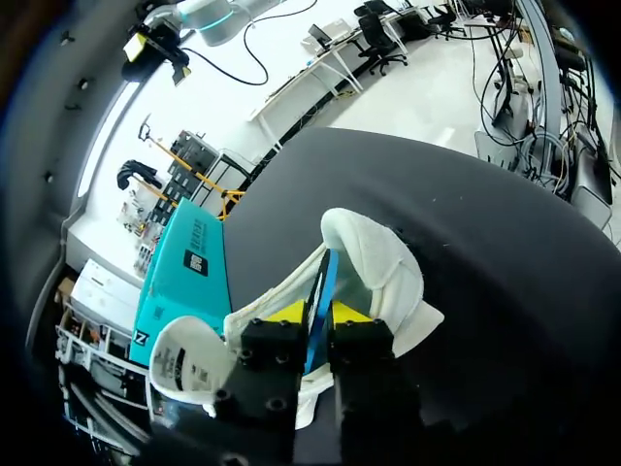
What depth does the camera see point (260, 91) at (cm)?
Estimated at 234.8 centimeters.
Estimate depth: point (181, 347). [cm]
Approximately 9.6 centimeters.
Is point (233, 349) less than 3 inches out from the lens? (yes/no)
no
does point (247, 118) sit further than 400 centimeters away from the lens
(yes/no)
no
